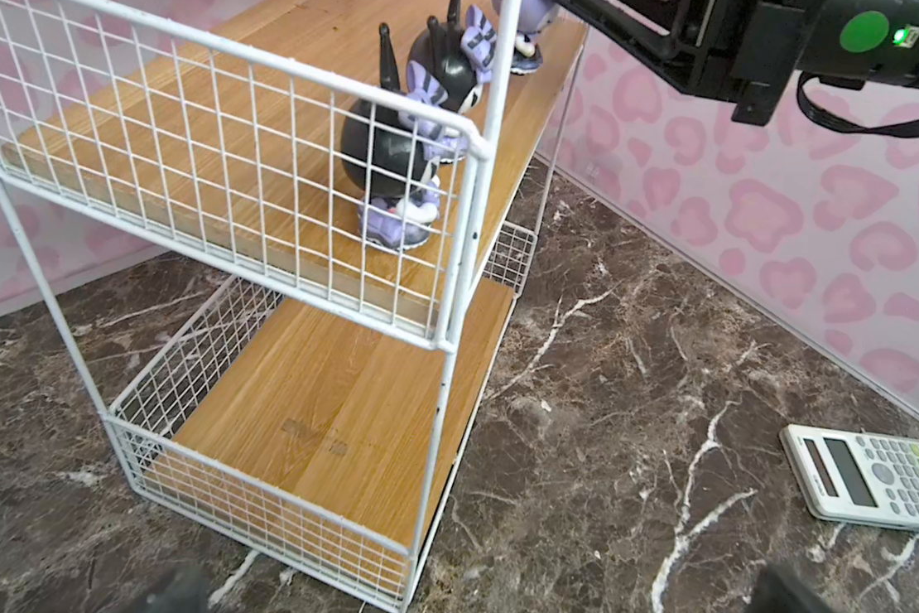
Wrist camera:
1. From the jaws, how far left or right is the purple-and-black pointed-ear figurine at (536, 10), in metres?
From here, 0.029 metres right.
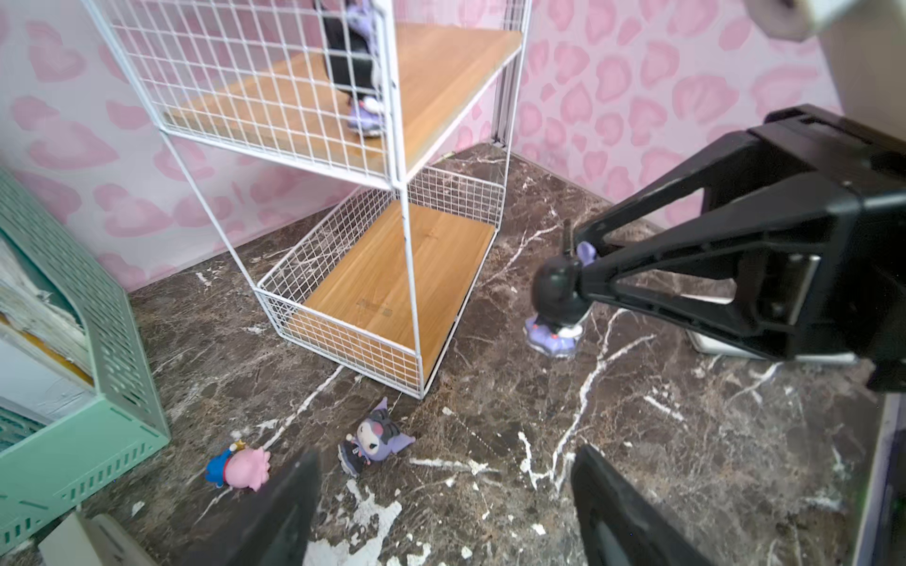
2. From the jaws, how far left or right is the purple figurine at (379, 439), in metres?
From here, 0.058 metres left.
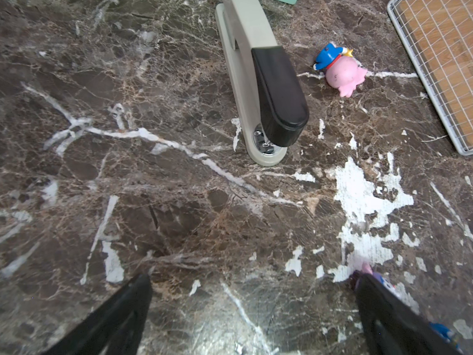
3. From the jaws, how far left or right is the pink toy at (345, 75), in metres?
From here, 0.089 metres right.
